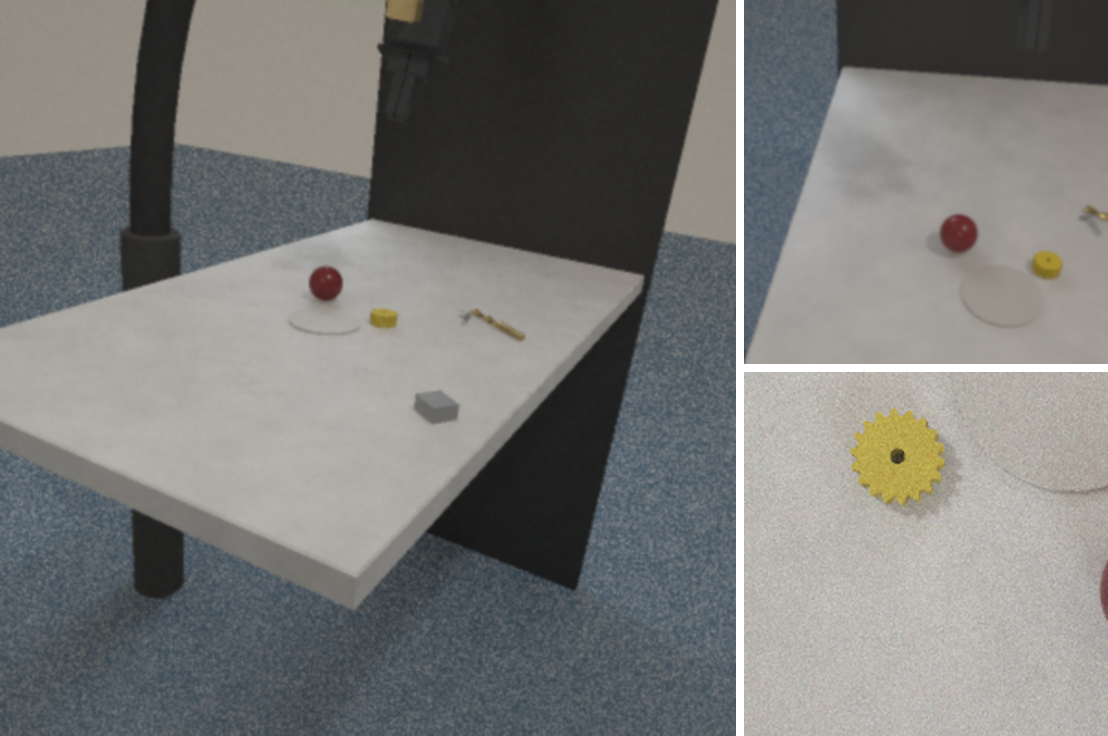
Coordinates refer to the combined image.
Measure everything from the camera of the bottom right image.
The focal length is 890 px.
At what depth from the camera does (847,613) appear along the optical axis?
33.6 centimetres

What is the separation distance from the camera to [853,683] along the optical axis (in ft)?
1.103

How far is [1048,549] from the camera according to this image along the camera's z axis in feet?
1.094

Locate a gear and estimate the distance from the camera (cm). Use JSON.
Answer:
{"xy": [890, 444], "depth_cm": 32.1}

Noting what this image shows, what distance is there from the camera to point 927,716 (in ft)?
1.099

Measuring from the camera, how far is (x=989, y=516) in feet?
1.097
